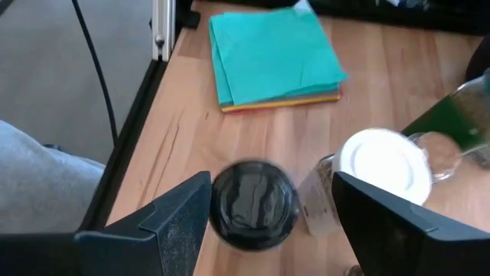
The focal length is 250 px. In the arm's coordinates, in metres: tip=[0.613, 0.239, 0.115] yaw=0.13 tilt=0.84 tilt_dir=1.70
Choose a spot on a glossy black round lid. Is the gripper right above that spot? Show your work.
Glossy black round lid: at (268, 221)
Going straight down, the gripper lands at: (260, 223)
Gap right in the picture ≈ -0.002 m
Gap up in the picture ≈ -0.017 m
Picture right, in the arm's axes = (cos(yaw), sin(yaw)) = (cos(0.13), sin(0.13)) = (0.992, 0.130)
Picture up, in the arm's axes = (-sin(yaw), cos(yaw)) = (-0.130, 0.992)
Move = gap right × picture right + gap up × picture up = -0.002 × (0.992, 0.130) + (-0.017) × (-0.130, 0.992) = (0.000, -0.017) m
Target = tip + move = (0.613, 0.239) + (0.000, -0.017) = (0.613, 0.222) m
Length of the move = √(0.000² + (-0.017)²) = 0.017 m
Lined up (within 0.02 m)? 0.017 < 0.02, so yes
